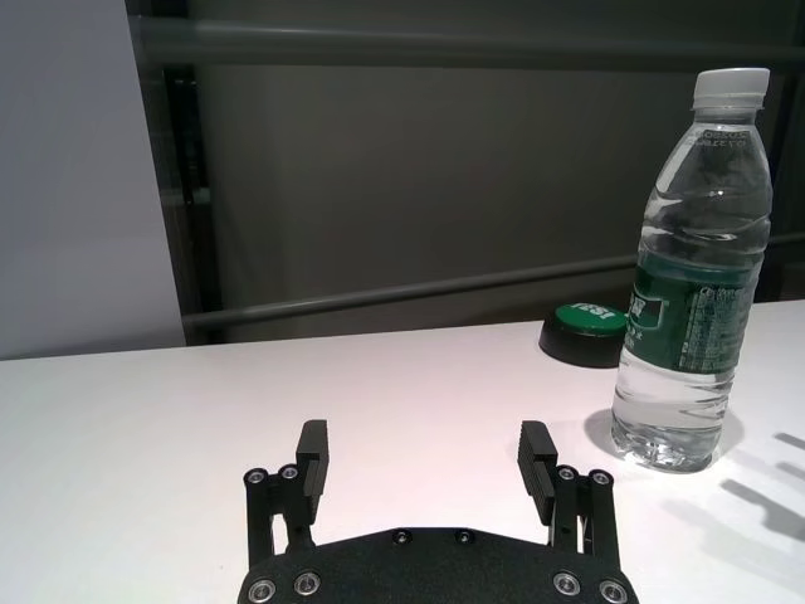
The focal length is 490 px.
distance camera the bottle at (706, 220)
0.256 m or so.
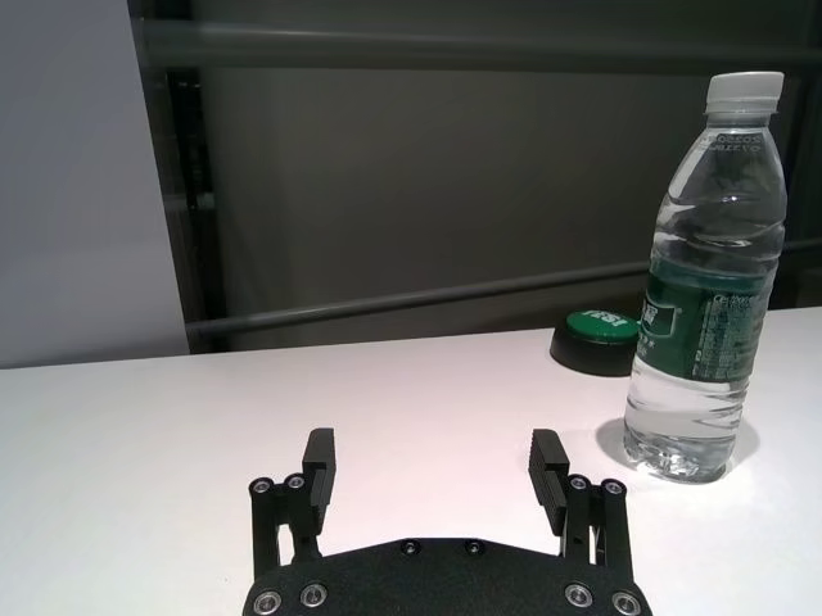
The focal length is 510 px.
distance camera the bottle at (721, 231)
0.257 m or so.
